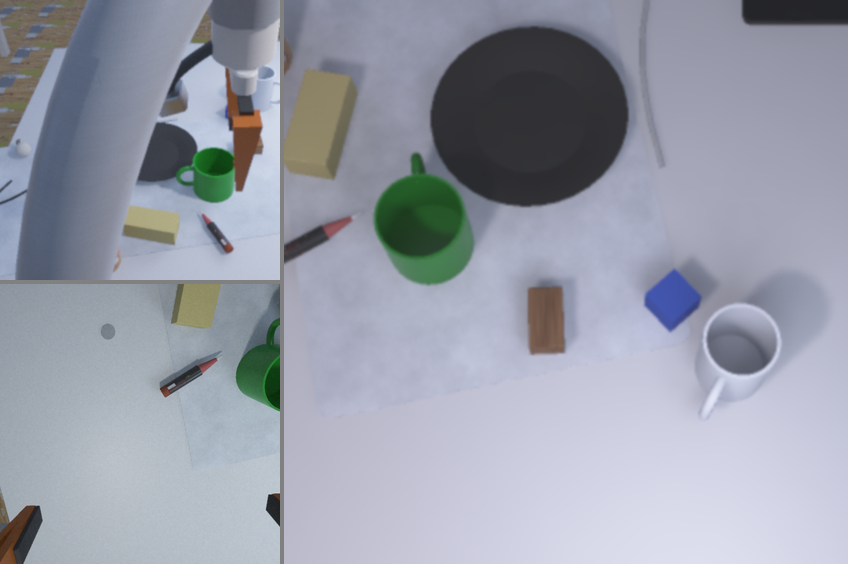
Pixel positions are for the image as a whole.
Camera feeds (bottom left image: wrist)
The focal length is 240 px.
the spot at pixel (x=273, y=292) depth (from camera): 36.7 centimetres
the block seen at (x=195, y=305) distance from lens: 32.7 centimetres
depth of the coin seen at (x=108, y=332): 36.5 centimetres
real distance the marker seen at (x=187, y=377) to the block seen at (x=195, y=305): 10.2 centimetres
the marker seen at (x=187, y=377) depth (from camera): 38.2 centimetres
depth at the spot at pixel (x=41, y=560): 51.2 centimetres
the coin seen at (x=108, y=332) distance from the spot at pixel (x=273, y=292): 25.0 centimetres
